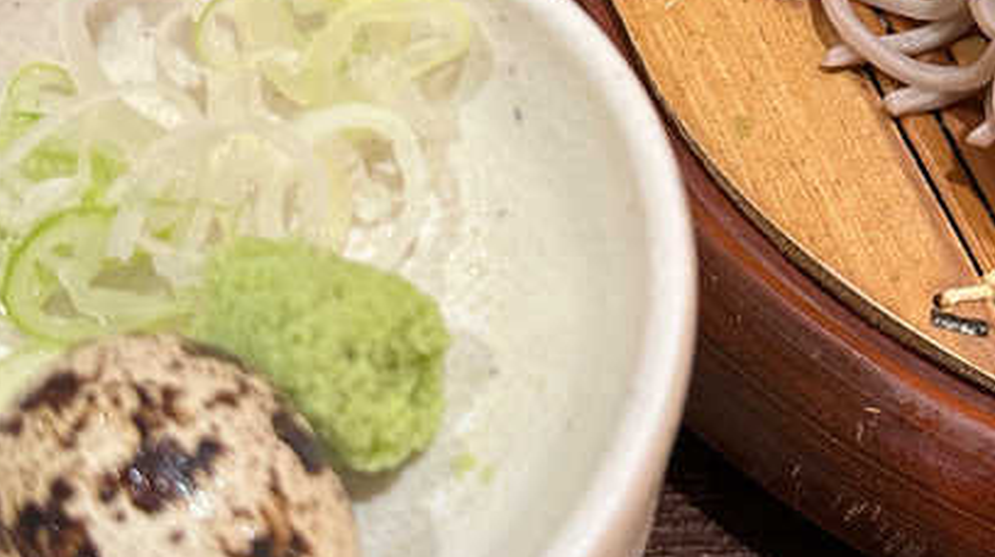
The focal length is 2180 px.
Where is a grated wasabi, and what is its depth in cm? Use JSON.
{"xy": [331, 343], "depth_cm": 20.2}
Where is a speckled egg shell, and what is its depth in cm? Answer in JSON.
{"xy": [169, 521], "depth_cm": 18.8}
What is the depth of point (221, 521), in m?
0.19
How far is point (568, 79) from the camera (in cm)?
21.6
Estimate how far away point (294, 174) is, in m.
0.22
